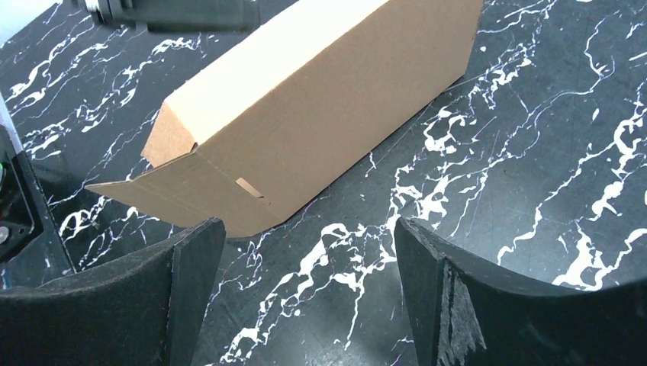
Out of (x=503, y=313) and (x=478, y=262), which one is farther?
(x=478, y=262)

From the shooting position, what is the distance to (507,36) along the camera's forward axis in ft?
0.946

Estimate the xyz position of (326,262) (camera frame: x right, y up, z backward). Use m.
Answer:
(0.002, -0.059, -0.255)

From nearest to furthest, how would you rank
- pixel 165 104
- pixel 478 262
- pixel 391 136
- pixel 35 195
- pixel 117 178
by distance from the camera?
pixel 478 262
pixel 165 104
pixel 391 136
pixel 117 178
pixel 35 195

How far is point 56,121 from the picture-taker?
1.300 ft

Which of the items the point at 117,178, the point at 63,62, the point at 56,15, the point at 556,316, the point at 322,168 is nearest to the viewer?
the point at 556,316

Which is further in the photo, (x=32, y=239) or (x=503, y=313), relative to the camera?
(x=32, y=239)

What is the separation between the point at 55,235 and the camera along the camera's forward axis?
13.21 inches

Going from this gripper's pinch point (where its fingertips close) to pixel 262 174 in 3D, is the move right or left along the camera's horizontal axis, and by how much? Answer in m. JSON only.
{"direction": "left", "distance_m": 0.030}

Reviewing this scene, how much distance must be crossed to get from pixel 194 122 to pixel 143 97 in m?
0.275

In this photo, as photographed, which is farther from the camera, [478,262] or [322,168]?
[322,168]

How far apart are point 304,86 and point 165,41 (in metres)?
0.322

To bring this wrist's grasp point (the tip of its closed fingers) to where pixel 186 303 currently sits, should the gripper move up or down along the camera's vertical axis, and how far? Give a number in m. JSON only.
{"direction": "down", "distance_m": 0.021}

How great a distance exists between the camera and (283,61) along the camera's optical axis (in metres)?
0.156

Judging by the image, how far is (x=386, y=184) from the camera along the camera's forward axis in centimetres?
26.6

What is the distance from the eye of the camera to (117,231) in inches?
12.38

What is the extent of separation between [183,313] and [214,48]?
34.2 cm

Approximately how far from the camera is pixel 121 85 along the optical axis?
390 millimetres

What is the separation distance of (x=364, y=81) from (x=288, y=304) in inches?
6.65

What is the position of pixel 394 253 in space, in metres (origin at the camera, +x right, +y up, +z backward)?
(0.052, -0.050, -0.245)

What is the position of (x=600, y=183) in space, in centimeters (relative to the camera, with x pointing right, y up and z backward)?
(19.3, 0.2, -22.8)

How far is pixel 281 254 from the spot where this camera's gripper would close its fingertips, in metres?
0.125

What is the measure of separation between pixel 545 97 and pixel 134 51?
1.469ft

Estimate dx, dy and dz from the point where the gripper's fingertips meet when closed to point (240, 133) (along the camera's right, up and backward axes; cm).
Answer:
(-3.3, 4.4, -1.3)

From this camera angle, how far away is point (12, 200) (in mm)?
359

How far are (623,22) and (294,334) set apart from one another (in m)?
0.360

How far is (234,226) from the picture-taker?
247mm
